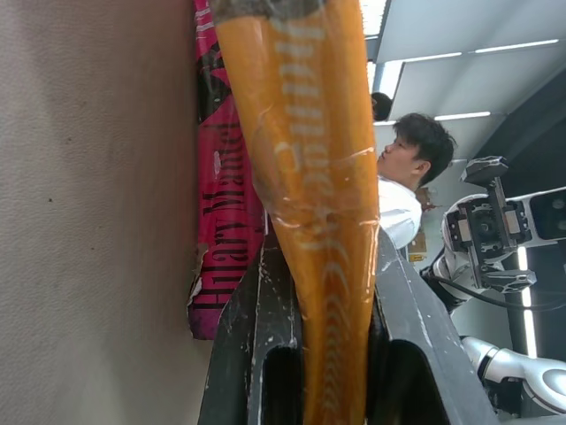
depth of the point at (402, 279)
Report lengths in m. 0.067 m.
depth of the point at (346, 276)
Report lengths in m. 0.059 m.
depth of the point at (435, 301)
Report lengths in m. 0.063 m.
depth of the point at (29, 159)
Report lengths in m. 0.068 m.
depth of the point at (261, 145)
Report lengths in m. 0.057 m.
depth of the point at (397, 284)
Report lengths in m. 0.065 m.
